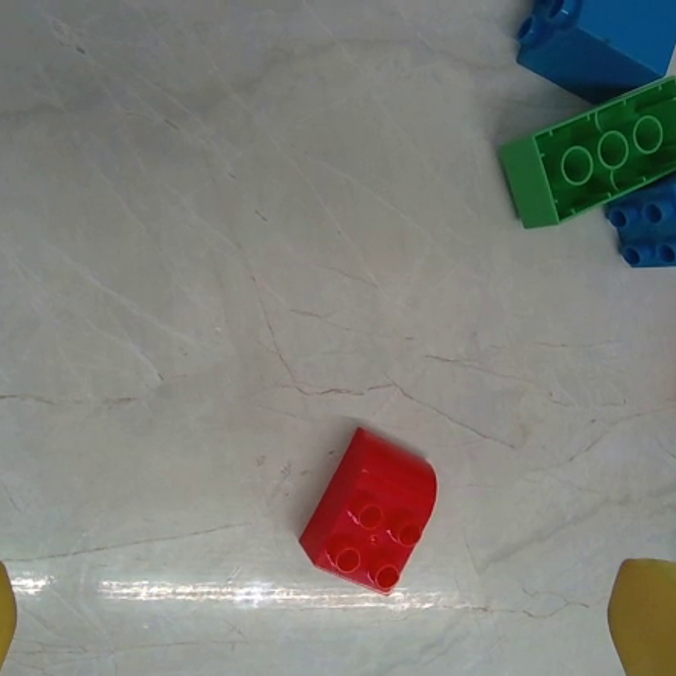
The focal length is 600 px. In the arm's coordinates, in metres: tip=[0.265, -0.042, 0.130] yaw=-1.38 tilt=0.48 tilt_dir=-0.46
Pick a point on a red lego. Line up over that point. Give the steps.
Red lego: at (368, 523)
Where the gripper would land: (208, 445)
Error right in the image ≈ 0.049 m
Error up in the image ≈ -0.026 m
Image right, in the arm's axes = (cos(yaw), sin(yaw)) = (cos(-1.38), sin(-1.38)) = (0.190, -0.982)
Image up, in the arm's axes = (-sin(yaw), cos(yaw)) = (0.982, 0.190)
Move = error right × image right + error up × image up = 0.049 × (0.190, -0.982) + (-0.026) × (0.982, 0.190) = (-0.016, -0.053) m
New position = tip + move = (0.265, -0.042) + (-0.016, -0.053) = (0.249, -0.095) m
Distance to move = √((-0.016)² + (-0.053)²) = 0.055 m
Lined up to begin with (within 0.02 m)? 0.055 ≥ 0.02, so no
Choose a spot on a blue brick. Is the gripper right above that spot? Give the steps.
Blue brick: at (600, 49)
Where the gripper would land: (208, 445)
Error right in the image ≈ 0.125 m
Error up in the image ≈ 0.130 m
Image right, in the arm's axes = (cos(yaw), sin(yaw)) = (cos(-1.38), sin(-1.38)) = (0.190, -0.982)
Image up, in the arm's axes = (-sin(yaw), cos(yaw)) = (0.982, 0.190)
Move = error right × image right + error up × image up = 0.125 × (0.190, -0.982) + 0.130 × (0.982, 0.190) = (0.151, -0.098) m
New position = tip + move = (0.265, -0.042) + (0.151, -0.098) = (0.416, -0.140) m
Distance to move = √(0.151² + (-0.098)²) = 0.180 m
Lined up (within 0.02 m)? 0.180 ≥ 0.02, so no
